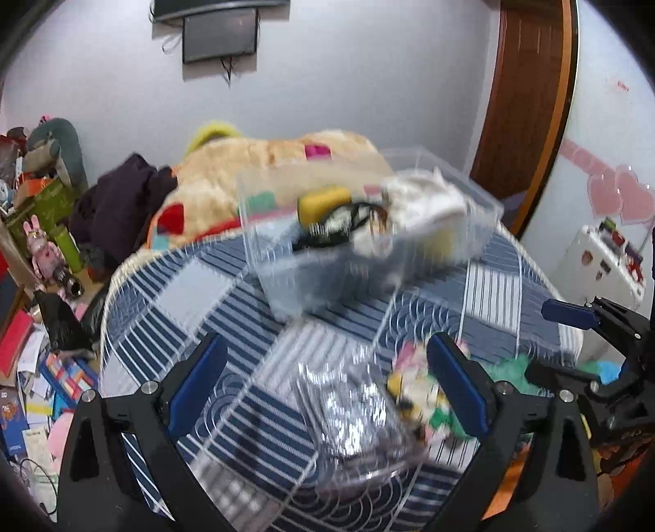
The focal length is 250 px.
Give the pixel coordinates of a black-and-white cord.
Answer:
(327, 235)

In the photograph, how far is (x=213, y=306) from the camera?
0.224 meters

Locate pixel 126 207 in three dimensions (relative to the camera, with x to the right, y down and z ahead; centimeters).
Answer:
(-47.8, -13.5, 44.5)

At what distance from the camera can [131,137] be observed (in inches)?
38.10

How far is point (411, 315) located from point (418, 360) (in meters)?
0.054

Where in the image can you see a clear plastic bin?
(470, 228)

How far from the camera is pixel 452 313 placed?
0.722 feet

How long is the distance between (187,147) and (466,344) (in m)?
1.560

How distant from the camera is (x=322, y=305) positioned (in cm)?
22.5

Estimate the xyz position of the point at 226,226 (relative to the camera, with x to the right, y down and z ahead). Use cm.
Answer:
(-17.6, -6.6, 41.1)

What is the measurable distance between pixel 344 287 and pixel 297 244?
5.9cm

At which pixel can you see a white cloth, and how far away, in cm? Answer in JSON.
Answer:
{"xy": [425, 201], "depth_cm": 22.0}

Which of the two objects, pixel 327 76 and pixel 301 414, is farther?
pixel 327 76

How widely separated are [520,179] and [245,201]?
2.145m

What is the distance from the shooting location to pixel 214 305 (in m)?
0.225

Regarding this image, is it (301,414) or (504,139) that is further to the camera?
(504,139)

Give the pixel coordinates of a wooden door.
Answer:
(523, 102)

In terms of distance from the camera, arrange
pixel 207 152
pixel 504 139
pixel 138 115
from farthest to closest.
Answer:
1. pixel 504 139
2. pixel 138 115
3. pixel 207 152

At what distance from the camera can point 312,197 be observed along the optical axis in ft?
0.926

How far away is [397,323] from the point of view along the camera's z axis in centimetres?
21.5

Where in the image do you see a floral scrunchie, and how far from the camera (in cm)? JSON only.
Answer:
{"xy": [414, 385], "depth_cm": 15.9}

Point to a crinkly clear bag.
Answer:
(348, 404)

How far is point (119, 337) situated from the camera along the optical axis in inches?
7.50
